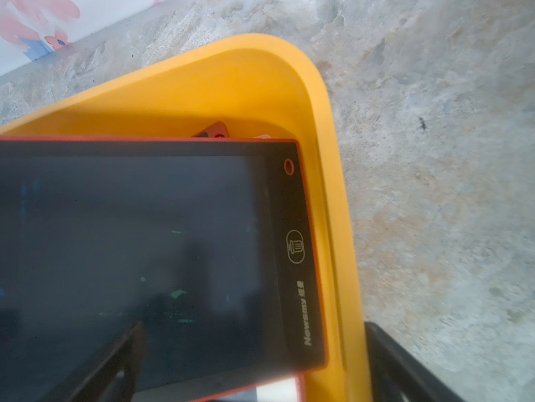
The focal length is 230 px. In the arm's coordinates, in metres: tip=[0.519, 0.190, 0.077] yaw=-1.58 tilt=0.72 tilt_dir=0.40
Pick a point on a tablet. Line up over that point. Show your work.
Tablet: at (97, 234)
Going straight down, the gripper lands at: (280, 311)
Error right in the picture ≈ -0.084 m
Error up in the picture ≈ 0.039 m
Picture right, in the arm's axes = (cos(yaw), sin(yaw)) = (cos(-1.58), sin(-1.58)) = (-0.009, -1.000)
Picture up, in the arm's axes = (-sin(yaw), cos(yaw)) = (1.000, -0.009)
Move = error right × picture right + error up × picture up = -0.084 × (-0.009, -1.000) + 0.039 × (1.000, -0.009) = (0.040, 0.084) m
Goal = tip + move = (0.519, 0.190) + (0.040, 0.084) = (0.559, 0.274) m
Distance to move = √(0.040² + 0.084²) = 0.093 m
Lined up already (within 0.02 m)? 0.093 ≥ 0.02, so no
